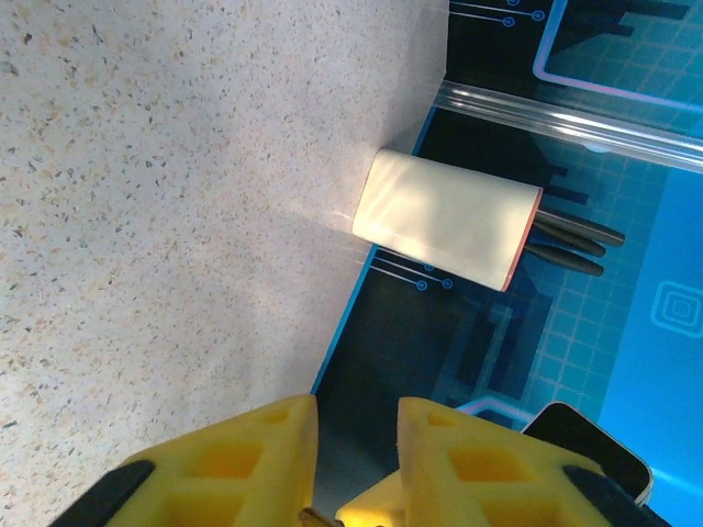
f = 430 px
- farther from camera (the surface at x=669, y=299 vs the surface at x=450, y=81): surface at x=450, y=81
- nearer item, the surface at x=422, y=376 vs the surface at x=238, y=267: surface at x=238, y=267
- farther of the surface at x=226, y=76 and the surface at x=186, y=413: surface at x=186, y=413
